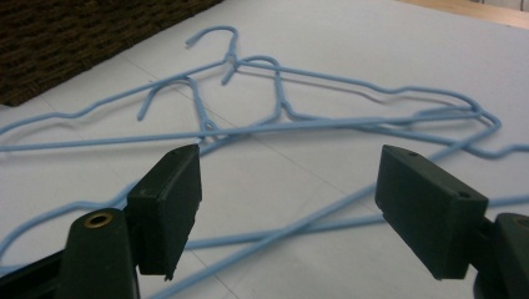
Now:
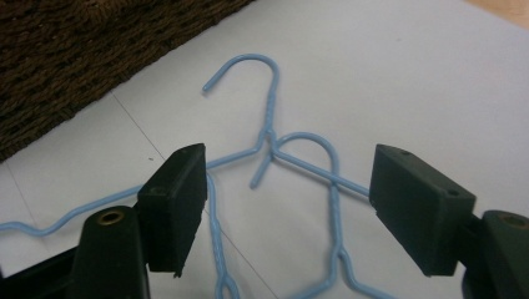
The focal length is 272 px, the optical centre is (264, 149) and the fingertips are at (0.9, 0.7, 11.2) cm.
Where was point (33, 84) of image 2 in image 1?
[68, 35]
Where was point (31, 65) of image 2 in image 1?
[69, 21]
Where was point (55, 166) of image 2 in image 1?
[79, 93]
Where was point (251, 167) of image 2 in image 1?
[221, 75]
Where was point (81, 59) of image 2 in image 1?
[101, 24]
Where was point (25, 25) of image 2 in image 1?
out of view
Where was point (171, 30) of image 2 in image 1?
[162, 15]
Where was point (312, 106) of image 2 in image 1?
[261, 44]
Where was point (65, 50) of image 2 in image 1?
[91, 15]
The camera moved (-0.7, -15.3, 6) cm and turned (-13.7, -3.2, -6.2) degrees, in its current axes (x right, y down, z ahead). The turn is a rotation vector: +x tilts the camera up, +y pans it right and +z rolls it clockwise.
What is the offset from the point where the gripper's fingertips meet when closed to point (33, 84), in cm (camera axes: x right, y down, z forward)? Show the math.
In image 1: (68, 35)
Lens distortion: small
Corrected for the turn = (68, 35) rotated by (13.7, 3.2, 6.2) degrees = (81, -68)
Shift in y = -68 - 84 = -152 px
Pixels from centre = -68 - 149 = -217 px
Depth = (focal length * move down - pixels from centre * move ahead) / shift = (272 * (-15.3) - (-217) * 6) / (-152) = (-4161.6 - (-1302)) / (-152) = -2859.6 / (-152) = 18.8 cm
Right of the camera = (x - centre x) * depth / focal length = (33 - 264) * 18.8 / 272 = -16.0 cm
Down from the camera = (y - centre y) * depth / focal length = (84 - 149) * 18.8 / 272 = -4.5 cm
From the fingertips = (right, down, depth) - fingertips = (-16.0, -4.5, 18.8) - (0.9, 0.7, 11.2) = (-16.9, -5.2, 7.6) cm
Is that point where the fingertips would close? no
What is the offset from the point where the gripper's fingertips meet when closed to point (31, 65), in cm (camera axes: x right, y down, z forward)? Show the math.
In image 1: (69, 21)
Lens distortion: small
Corrected for the turn = (69, 21) rotated by (13.7, 3.2, 6.2) degrees = (81, -87)
Shift in y = -87 - 65 = -152 px
Pixels from centre = -87 - 149 = -236 px
Depth = (focal length * move down - pixels from centre * move ahead) / shift = (272 * (-15.3) - (-236) * 6) / (-152) = (-4161.6 - (-1416)) / (-152) = -2745.6 / (-152) = 18.1 cm
Right of the camera = (x - centre x) * depth / focal length = (31 - 264) * 18.1 / 272 = -15.5 cm
Down from the camera = (y - centre y) * depth / focal length = (65 - 149) * 18.1 / 272 = -5.6 cm
From the fingertips = (right, down, depth) - fingertips = (-15.5, -5.6, 18.1) - (0.9, 0.7, 11.2) = (-16.4, -6.3, 6.9) cm
Is that point where the fingertips would close? no
